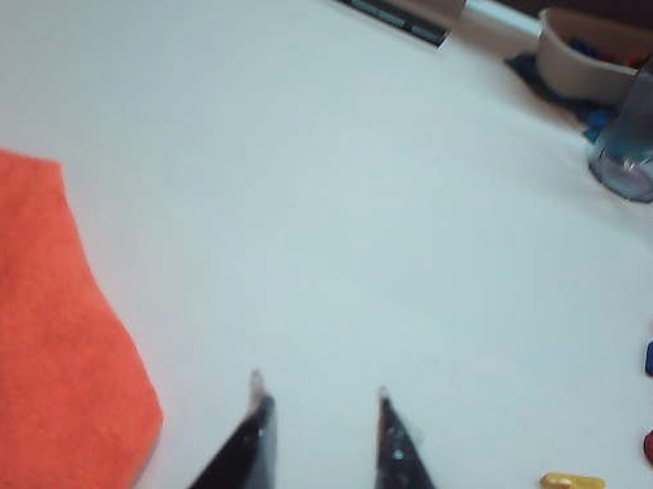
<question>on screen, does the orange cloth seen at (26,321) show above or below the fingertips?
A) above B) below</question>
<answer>A)</answer>
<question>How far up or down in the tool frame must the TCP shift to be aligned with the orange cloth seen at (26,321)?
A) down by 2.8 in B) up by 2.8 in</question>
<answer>A)</answer>
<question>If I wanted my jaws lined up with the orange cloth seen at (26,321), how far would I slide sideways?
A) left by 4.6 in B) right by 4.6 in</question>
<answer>A)</answer>
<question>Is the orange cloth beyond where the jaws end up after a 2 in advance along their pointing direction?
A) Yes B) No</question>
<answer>A)</answer>
